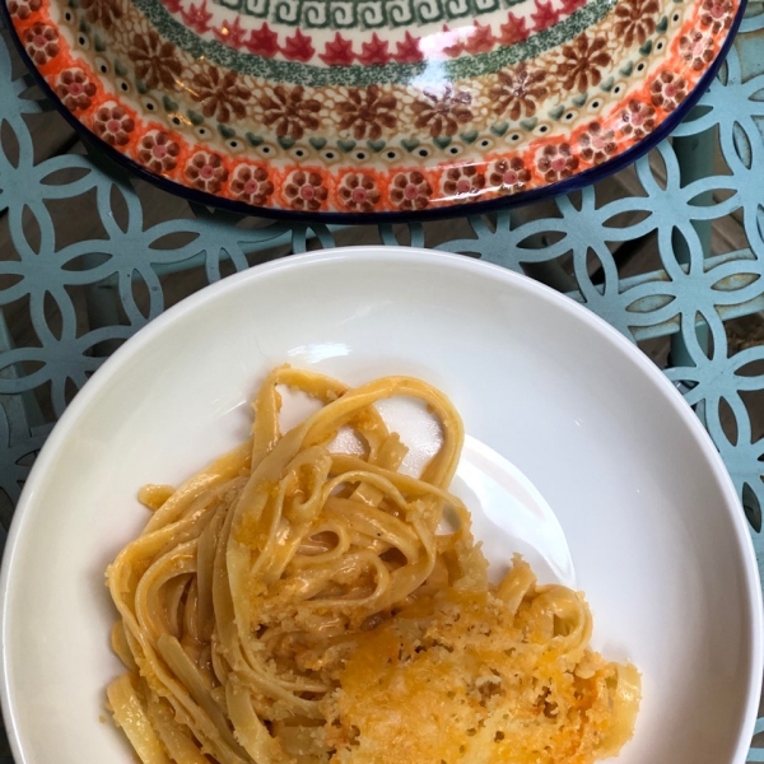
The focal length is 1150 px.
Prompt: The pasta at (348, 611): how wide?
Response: approximately 5.9 inches

